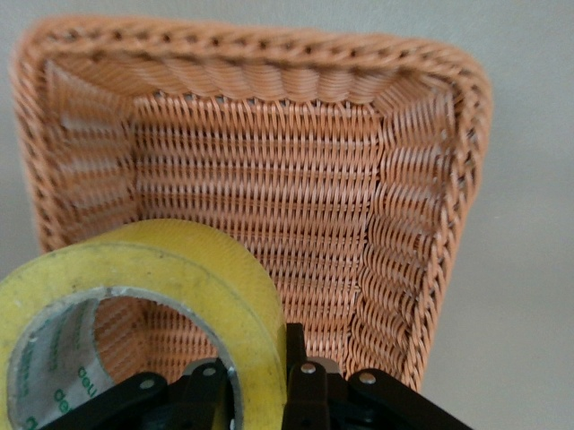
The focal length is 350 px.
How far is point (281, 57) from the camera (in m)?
0.17
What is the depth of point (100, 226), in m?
0.23
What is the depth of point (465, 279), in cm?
27.2
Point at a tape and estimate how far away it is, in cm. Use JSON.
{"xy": [186, 266], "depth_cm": 10.3}
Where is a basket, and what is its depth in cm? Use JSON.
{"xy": [327, 148], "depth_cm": 23.0}
